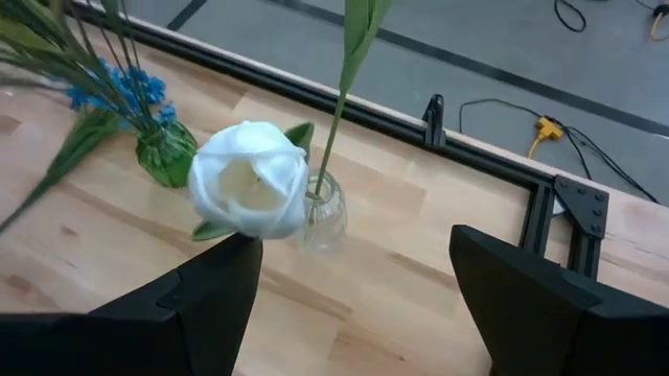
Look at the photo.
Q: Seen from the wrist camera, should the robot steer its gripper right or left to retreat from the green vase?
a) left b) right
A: b)
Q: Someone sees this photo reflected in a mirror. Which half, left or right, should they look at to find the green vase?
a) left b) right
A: b)
